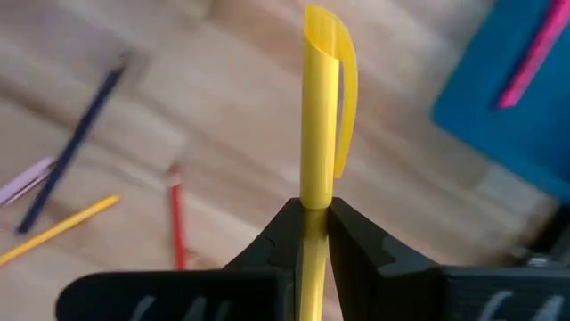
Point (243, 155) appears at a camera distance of 25 cm.
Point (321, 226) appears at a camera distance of 10 cm.
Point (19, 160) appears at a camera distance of 23 cm.
